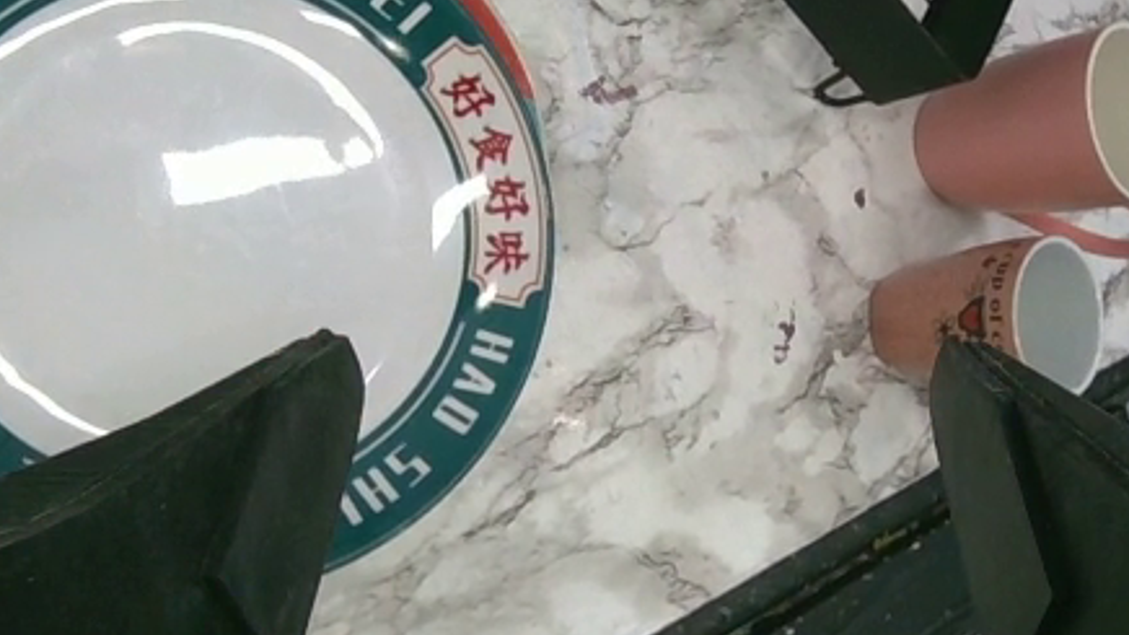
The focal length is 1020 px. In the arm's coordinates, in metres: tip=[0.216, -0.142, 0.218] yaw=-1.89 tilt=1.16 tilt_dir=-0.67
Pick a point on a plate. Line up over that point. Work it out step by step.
Plate: pixel (190, 112)
Going straight down, the gripper lands at: (255, 385)
Error right in the image: about -0.028 m
Error up in the image: about 0.076 m
Image right, in the arm's axes = (cos(yaw), sin(yaw)) = (cos(-1.89), sin(-1.89)) = (-0.314, -0.949)
Image up, in the arm's axes = (-sin(yaw), cos(yaw)) = (0.949, -0.314)
Move = error right * image right + error up * image up = -0.028 * (-0.314, -0.949) + 0.076 * (0.949, -0.314) = (0.081, 0.003) m
Goal = tip + move = (0.216, -0.142) + (0.081, 0.003) = (0.297, -0.139) m
Distance to move = sqrt(0.081^2 + 0.003^2) = 0.081 m
Lined up before moving (within 0.02 m)? 0.081 >= 0.02, so no
